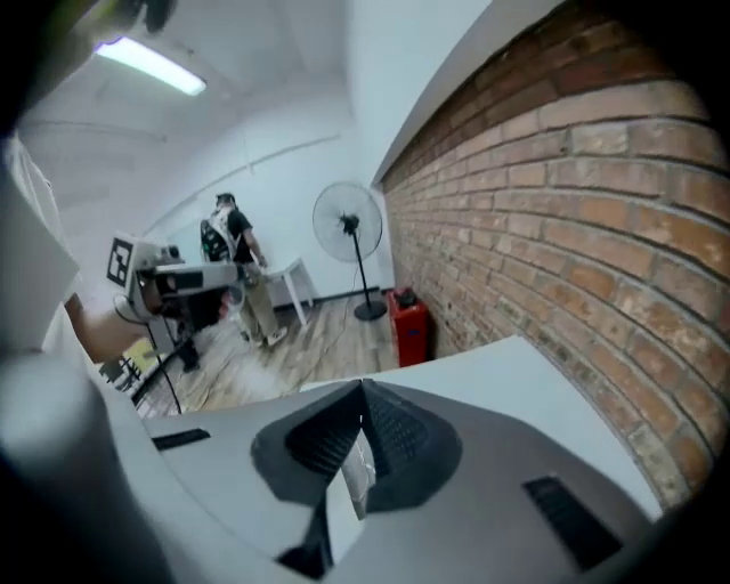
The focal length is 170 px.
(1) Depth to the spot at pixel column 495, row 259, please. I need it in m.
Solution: 0.44 meters.
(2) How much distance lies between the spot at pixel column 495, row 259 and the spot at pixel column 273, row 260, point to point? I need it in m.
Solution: 2.42 meters.
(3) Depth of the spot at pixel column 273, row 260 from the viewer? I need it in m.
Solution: 2.18 meters.
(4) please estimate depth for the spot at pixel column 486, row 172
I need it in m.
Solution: 0.38 meters.
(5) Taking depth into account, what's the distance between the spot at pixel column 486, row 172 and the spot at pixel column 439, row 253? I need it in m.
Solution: 0.47 meters.
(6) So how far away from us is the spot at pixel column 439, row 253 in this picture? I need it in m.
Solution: 0.82 meters.
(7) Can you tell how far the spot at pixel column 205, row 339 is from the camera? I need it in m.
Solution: 1.79 meters.
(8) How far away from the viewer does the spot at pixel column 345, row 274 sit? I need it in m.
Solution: 2.31 meters.
